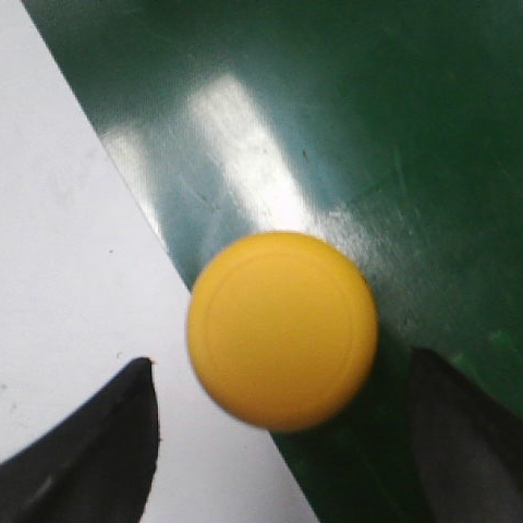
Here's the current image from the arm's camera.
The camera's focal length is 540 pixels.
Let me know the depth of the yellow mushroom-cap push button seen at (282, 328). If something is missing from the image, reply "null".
around 112 millimetres
